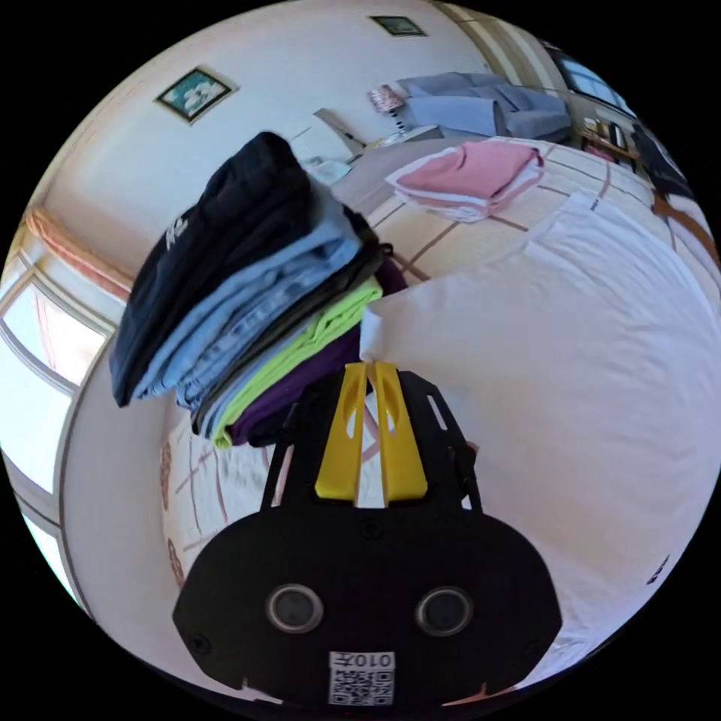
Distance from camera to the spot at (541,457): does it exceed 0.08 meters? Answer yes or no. Yes
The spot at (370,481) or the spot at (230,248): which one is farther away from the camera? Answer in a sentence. The spot at (370,481) is deeper.
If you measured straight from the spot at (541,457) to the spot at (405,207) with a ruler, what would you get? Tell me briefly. Estimated: 0.591 meters.
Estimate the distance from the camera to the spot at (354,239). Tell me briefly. 0.162 meters from the camera.
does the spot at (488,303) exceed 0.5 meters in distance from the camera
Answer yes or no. No
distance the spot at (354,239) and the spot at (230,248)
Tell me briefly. Roughly 0.101 meters.
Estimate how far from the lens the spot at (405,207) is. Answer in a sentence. It's 0.449 meters away.
